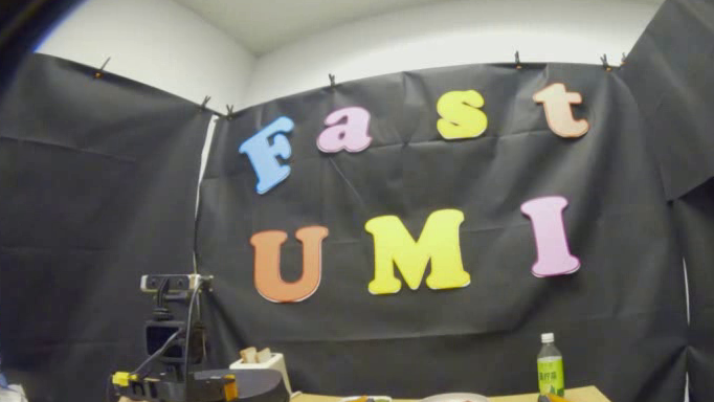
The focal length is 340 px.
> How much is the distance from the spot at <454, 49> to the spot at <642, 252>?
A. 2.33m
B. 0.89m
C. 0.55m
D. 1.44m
D
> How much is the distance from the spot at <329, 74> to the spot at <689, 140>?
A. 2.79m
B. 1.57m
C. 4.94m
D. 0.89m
B
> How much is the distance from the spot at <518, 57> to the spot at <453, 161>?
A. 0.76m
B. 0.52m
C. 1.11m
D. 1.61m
A
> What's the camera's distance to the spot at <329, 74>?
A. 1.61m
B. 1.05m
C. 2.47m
A
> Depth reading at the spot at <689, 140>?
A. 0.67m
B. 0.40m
A
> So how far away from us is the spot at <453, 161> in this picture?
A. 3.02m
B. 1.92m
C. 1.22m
C
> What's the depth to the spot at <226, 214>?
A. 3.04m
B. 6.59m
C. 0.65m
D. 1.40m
D
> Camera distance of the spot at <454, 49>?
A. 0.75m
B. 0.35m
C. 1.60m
C
